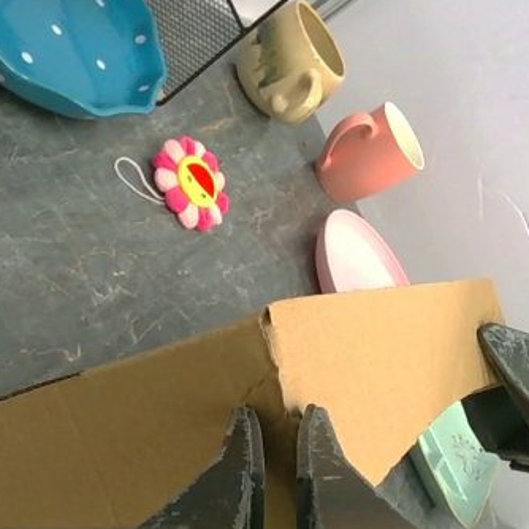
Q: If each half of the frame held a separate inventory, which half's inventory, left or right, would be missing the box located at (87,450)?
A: right
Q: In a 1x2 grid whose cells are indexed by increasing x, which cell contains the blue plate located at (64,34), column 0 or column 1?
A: column 0
